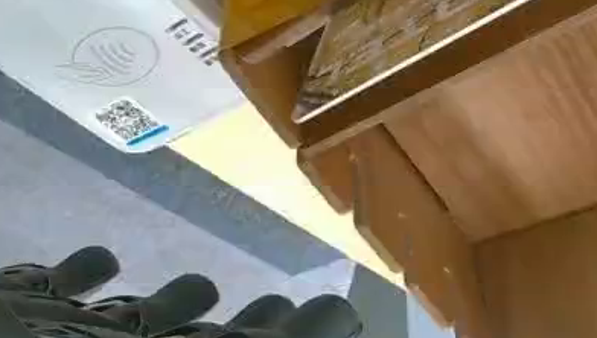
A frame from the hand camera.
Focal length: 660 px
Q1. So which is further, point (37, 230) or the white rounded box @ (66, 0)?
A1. point (37, 230)

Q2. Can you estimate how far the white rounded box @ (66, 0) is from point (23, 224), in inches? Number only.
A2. 75.1

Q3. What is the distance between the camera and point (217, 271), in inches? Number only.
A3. 84.9

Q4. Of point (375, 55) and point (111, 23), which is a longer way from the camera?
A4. point (111, 23)

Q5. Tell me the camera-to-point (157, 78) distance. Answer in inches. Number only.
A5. 9.1

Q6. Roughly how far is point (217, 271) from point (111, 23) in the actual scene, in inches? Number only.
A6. 78.6

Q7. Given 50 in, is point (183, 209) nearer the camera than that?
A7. no

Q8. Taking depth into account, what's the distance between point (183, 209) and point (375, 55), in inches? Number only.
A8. 69.8

